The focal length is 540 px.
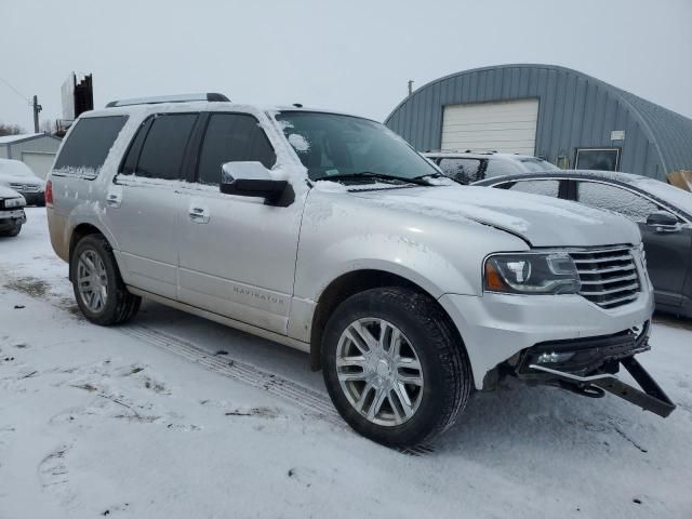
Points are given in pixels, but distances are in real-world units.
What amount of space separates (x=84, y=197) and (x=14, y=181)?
43.5 ft

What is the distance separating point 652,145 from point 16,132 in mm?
81024

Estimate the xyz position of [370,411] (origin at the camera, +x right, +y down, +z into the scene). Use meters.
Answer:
(0.13, 0.79, 2.81)

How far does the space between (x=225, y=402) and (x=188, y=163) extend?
169 cm

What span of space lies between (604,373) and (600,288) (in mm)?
408

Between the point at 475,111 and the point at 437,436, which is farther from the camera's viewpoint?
the point at 475,111

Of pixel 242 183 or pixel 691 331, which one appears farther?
pixel 691 331

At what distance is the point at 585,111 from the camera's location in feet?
48.8

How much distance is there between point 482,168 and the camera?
26.5ft

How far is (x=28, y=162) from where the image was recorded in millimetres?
34156

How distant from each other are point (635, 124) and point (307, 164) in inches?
532

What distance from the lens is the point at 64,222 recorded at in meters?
4.85

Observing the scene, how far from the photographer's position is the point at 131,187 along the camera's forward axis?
4.16m

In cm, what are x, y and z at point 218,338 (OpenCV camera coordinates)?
(-104, 65, 440)

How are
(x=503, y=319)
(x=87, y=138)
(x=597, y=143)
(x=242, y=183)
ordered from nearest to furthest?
(x=503, y=319) < (x=242, y=183) < (x=87, y=138) < (x=597, y=143)

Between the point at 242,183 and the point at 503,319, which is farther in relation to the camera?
the point at 242,183

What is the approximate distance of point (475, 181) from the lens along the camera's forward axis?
7.93 metres

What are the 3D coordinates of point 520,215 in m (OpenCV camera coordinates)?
(0.86, -0.22, 2.66)

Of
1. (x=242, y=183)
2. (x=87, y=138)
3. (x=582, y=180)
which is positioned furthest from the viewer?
(x=582, y=180)

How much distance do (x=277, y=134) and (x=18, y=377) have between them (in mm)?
2264

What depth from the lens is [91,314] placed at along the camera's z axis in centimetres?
466

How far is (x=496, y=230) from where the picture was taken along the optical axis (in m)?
2.49

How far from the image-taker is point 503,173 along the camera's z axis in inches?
311
